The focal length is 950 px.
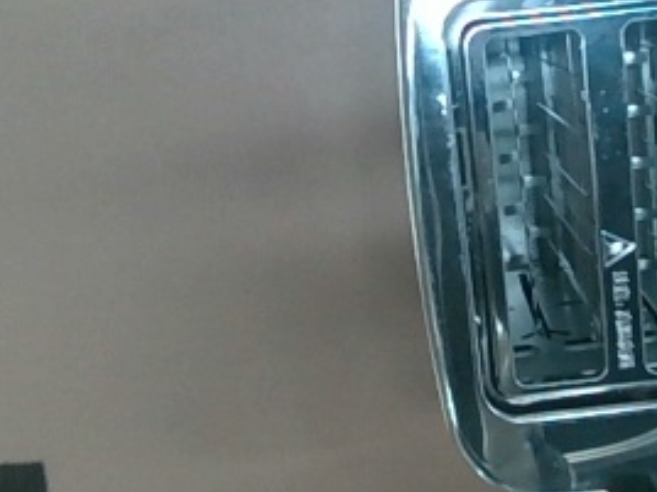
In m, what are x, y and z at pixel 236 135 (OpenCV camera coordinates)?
(-0.052, -0.064, 0.548)

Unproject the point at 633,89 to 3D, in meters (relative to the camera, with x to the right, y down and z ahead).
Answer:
(0.117, -0.060, 0.353)

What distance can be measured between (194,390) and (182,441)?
1.35 inches

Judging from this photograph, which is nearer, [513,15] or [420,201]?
[513,15]

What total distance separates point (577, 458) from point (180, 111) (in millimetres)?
294

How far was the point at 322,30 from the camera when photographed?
20.80 inches

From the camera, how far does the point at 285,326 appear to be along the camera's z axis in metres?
0.575

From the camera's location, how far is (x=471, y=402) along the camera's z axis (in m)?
0.386

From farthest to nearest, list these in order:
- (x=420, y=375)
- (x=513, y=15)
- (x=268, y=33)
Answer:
(x=420, y=375)
(x=268, y=33)
(x=513, y=15)

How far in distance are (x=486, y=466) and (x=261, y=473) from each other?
237mm

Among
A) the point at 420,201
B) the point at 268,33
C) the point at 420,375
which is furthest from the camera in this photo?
the point at 420,375

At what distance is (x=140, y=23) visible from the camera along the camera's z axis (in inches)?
21.08

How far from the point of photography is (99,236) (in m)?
0.569

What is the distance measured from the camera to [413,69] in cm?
35.5

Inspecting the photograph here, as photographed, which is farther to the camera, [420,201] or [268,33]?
[268,33]

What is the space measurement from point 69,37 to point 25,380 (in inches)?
8.20

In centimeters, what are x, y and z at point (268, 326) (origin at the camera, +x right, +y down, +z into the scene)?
(-3.5, 4.7, 57.5)

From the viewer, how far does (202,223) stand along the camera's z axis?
0.562 meters

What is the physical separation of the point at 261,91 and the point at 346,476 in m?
0.240

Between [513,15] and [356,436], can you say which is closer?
[513,15]

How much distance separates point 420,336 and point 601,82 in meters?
0.255

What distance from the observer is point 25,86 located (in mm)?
550

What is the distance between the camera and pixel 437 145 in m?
0.361
